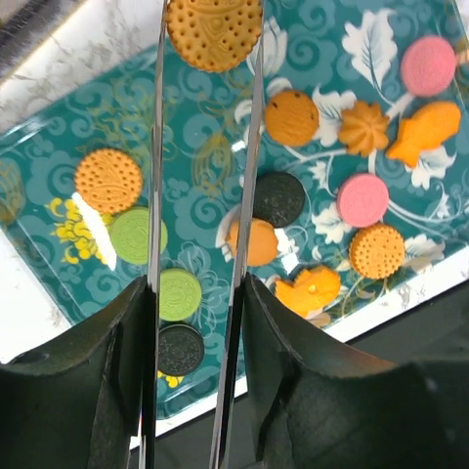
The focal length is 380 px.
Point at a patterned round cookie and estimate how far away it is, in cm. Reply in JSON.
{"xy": [213, 29], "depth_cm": 18.3}
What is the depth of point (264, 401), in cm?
9.4
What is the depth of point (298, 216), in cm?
30.5
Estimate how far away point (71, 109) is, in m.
0.279
